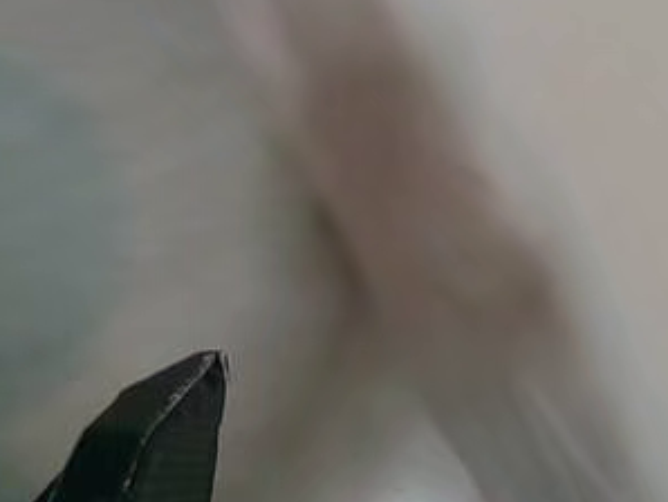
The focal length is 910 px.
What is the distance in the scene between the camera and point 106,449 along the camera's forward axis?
0.279ft

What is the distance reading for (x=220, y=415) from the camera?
0.109 meters

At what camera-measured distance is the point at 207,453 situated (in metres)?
0.103

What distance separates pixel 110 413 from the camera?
0.303 feet

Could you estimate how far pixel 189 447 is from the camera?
0.316ft

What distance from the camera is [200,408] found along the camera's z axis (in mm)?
101
